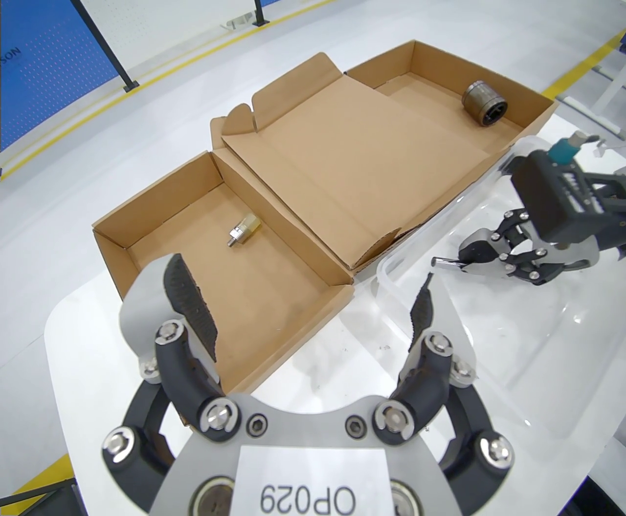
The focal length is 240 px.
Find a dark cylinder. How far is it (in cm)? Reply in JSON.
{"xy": [484, 103], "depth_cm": 39.8}
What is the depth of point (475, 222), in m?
0.344
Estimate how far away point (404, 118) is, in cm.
36.7
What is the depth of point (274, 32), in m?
2.166
